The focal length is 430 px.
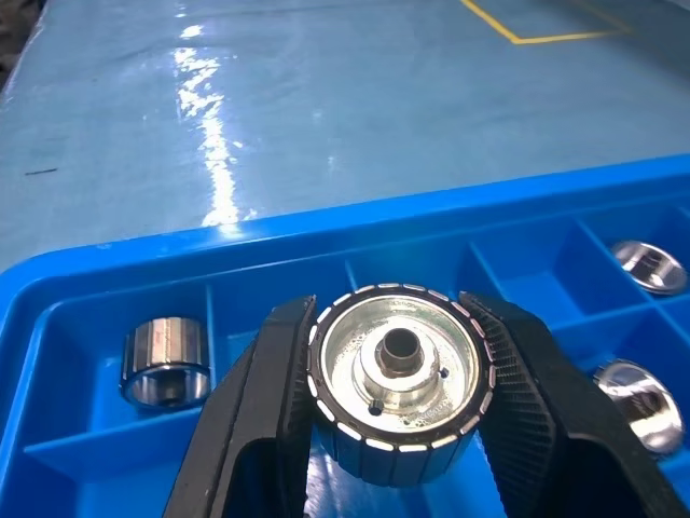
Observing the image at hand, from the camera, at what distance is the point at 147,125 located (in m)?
0.334

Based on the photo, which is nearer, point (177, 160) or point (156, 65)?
point (177, 160)

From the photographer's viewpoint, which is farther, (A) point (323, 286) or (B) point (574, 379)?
(A) point (323, 286)

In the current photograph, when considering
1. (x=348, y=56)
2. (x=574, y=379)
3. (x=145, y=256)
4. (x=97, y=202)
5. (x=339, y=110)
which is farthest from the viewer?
(x=348, y=56)

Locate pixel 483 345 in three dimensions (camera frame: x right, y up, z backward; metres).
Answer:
(0.027, -0.017, -0.081)

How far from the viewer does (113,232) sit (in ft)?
0.815

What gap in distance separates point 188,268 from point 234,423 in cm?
9.5

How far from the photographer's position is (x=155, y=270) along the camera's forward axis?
144mm

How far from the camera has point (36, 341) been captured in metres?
0.133

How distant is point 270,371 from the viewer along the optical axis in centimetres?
7.1

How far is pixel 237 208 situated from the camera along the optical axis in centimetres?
26.4

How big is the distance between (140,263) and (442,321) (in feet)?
0.345

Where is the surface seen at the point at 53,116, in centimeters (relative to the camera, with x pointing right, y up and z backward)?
(-23.6, 11.7, -34.3)

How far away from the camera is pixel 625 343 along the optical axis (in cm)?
17.6

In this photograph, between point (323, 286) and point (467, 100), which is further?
point (467, 100)

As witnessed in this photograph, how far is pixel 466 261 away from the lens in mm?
182

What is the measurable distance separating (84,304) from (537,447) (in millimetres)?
143

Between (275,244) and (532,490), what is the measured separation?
106mm

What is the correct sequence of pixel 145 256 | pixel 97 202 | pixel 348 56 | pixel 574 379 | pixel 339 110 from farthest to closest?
1. pixel 348 56
2. pixel 339 110
3. pixel 97 202
4. pixel 145 256
5. pixel 574 379

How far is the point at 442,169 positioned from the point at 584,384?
246mm

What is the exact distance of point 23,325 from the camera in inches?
5.15

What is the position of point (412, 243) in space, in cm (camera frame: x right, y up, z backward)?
(2.8, 0.6, -16.7)

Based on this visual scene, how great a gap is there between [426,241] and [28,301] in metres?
0.140
